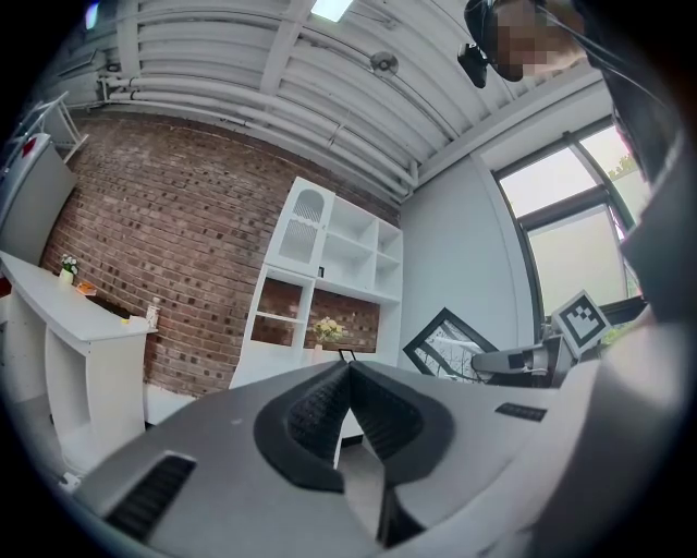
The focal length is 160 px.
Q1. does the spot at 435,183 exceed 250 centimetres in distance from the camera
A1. No.

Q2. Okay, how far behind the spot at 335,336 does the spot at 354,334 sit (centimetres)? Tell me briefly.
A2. by 31.7 centimetres

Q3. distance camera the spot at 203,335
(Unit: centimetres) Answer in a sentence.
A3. I'd estimate 78.0 centimetres.

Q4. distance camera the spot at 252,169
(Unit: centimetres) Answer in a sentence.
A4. The depth is 112.2 centimetres.

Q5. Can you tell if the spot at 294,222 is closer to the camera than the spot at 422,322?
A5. Yes.

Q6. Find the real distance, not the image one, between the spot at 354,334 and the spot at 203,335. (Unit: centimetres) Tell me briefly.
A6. 108.2 centimetres

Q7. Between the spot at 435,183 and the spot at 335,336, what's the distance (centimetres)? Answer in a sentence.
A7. They're about 188.2 centimetres apart.

